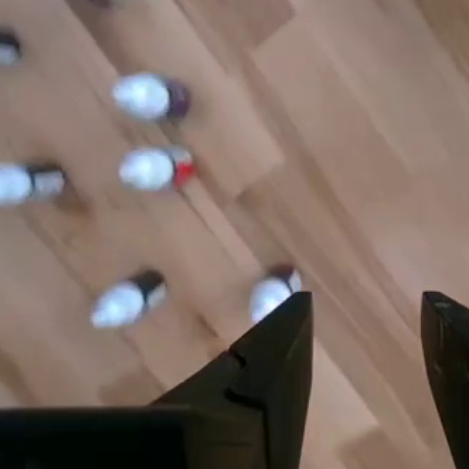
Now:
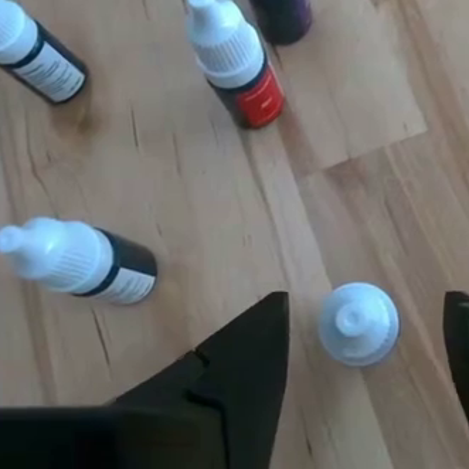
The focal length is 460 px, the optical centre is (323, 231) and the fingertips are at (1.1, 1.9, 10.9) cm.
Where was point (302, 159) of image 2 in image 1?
[218, 194]
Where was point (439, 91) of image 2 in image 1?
[286, 127]
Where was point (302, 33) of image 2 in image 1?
[186, 106]
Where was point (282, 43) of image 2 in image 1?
[174, 115]
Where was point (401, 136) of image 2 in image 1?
[271, 165]
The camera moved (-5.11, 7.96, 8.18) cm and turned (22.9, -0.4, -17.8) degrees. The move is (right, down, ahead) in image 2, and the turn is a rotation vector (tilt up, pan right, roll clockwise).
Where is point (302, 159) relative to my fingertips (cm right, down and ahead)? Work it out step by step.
Same point in image 1: (218, 194)
Lens distortion: small
Corrected for the turn = (218, 194) rotated by (-22.9, 0.4, 17.8) degrees = (205, 348)
Parallax in y = 348 - 159 = 189 px
Pixels from centre = 348 - 231 = 117 px
Depth = (focal length · move down - pixels from centre · move ahead) / parallax = (460 · 7.96 - 117 · 8.18) / 189 = (3661.6 - 957.06) / 189 = 2704.54 / 189 = 14.3 cm
Right of the camera = (x - centre x) · depth / focal length = (302 - 323) · 14.3 / 460 = -0.7 cm
Down from the camera = (y - centre y) · depth / focal length = (159 - 231) · 14.3 / 460 = -2.2 cm
From the fingertips = (right, down, depth) - fingertips = (-0.7, -2.2, 14.3) - (1.1, 1.9, 10.9) = (-1.8, -4.1, 3.4) cm
Would closing now pinch that exact spot? no
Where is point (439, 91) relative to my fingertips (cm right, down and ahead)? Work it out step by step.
Same point in image 1: (286, 127)
Lens distortion: small
Corrected for the turn = (286, 127) rotated by (-22.9, 0.4, 17.8) degrees = (294, 305)
Parallax in y = 305 - 91 = 214 px
Pixels from centre = 305 - 231 = 74 px
Depth = (focal length · move down - pixels from centre · move ahead) / parallax = (460 · 7.96 - 74 · 8.18) / 214 = (3661.6 - 605.32) / 214 = 3056.28 / 214 = 14.3 cm
Right of the camera = (x - centre x) · depth / focal length = (439 - 323) · 14.3 / 460 = 3.6 cm
Down from the camera = (y - centre y) · depth / focal length = (91 - 231) · 14.3 / 460 = -4.4 cm
From the fingertips = (right, down, depth) - fingertips = (3.6, -4.4, 14.3) - (1.1, 1.9, 10.9) = (2.5, -6.3, 3.4) cm
Would closing now pinch that exact spot? no
